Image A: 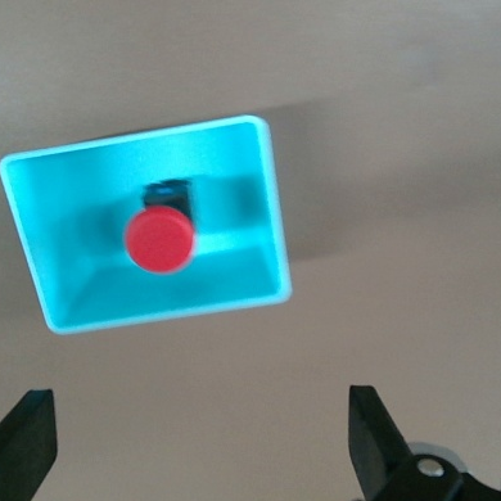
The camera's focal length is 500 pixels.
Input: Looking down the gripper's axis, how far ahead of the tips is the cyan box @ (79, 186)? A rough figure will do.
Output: 7 inches
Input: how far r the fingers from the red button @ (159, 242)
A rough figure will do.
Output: 5 inches
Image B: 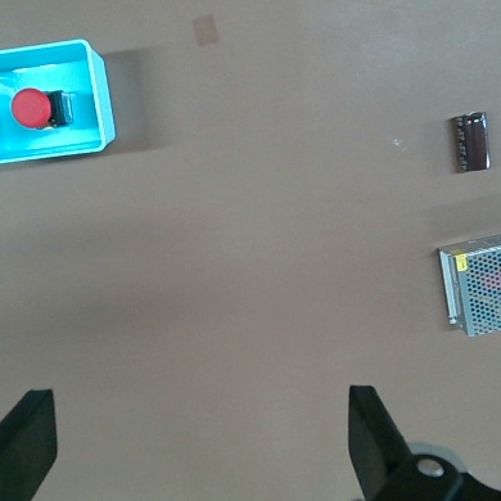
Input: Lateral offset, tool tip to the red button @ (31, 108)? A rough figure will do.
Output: left 8 inches
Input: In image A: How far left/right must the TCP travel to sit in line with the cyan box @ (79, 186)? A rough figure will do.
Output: left 4 inches
